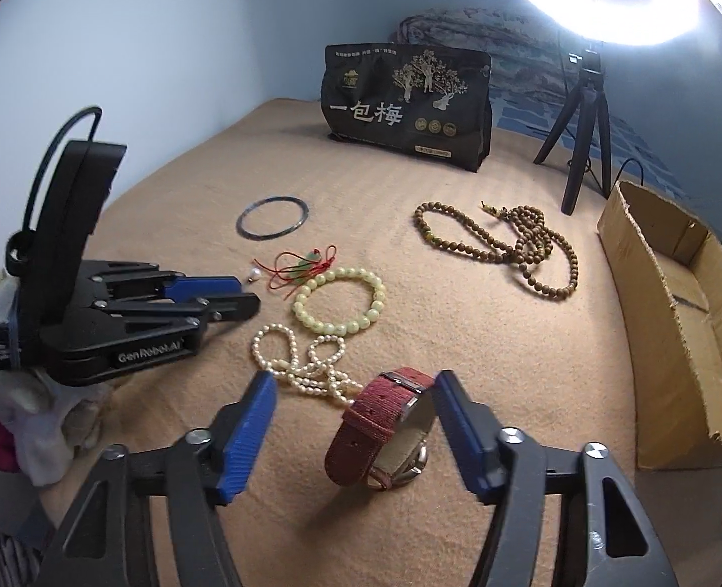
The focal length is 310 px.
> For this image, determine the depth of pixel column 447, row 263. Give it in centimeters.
The distance between the lens and pixel column 447, row 263 is 22.7 centimeters.
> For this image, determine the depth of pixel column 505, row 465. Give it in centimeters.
The distance between the lens and pixel column 505, row 465 is 6.5 centimeters.
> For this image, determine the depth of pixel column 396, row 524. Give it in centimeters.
The distance between the lens and pixel column 396, row 524 is 11.4 centimeters.
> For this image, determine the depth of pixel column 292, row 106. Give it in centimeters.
The distance between the lens and pixel column 292, row 106 is 55.2 centimeters.
